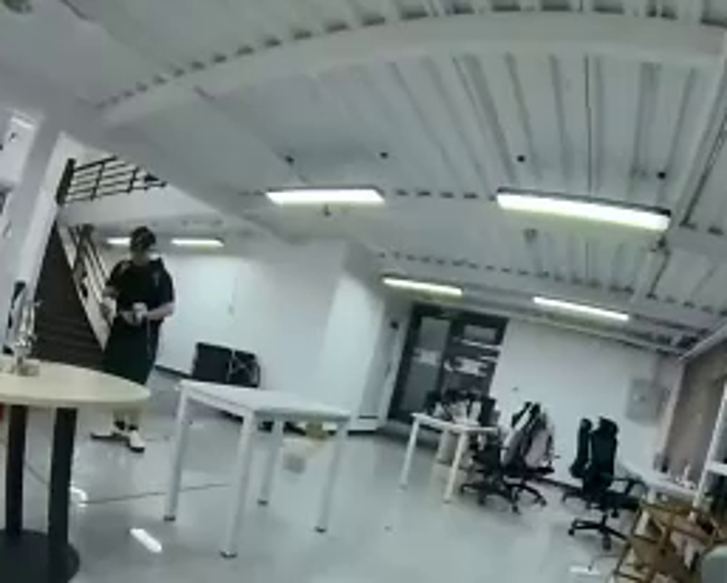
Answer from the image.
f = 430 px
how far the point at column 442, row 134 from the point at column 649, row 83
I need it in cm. About 148.9 centimetres
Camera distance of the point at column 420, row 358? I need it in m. About 5.360 metres
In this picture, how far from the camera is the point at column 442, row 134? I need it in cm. About 323.3 centimetres
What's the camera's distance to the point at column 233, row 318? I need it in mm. About 5799 millimetres
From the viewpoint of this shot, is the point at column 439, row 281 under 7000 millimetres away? Yes
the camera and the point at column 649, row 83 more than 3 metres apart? No
